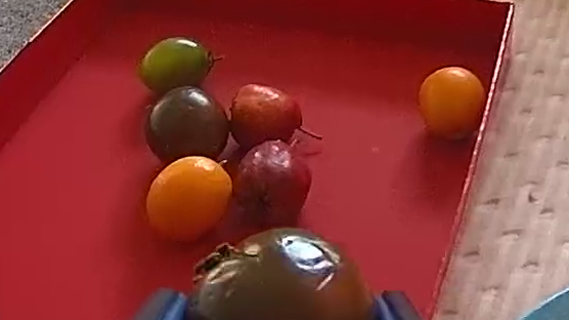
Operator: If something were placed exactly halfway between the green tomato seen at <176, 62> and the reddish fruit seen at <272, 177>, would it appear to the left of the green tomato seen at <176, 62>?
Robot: No.
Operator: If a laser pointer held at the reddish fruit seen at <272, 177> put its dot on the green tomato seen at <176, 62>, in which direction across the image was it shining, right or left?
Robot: Left.
